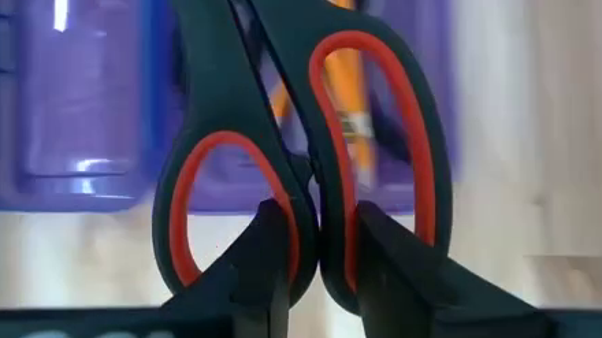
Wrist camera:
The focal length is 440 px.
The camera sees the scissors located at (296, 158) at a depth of 10.0 cm.
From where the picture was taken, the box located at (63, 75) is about 26.5 cm away.
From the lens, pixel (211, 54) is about 9.9 cm away.
